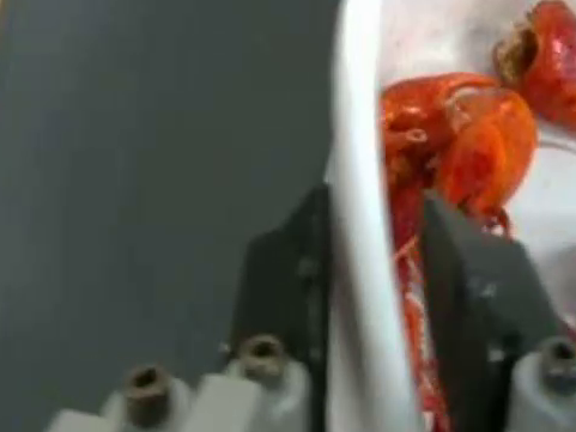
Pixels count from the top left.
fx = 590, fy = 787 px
- depth of the crayfish shells at (459,140)
No need to be exact.
- 169 millimetres.
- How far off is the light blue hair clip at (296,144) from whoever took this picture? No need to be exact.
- I don't see a light blue hair clip.
- How far back from the lens is pixel (574,107)? No need to be exact.
- 196 millimetres.
- dist pixel (241,165) to pixel (65,292)? No need to be exact.
- 59 millimetres.
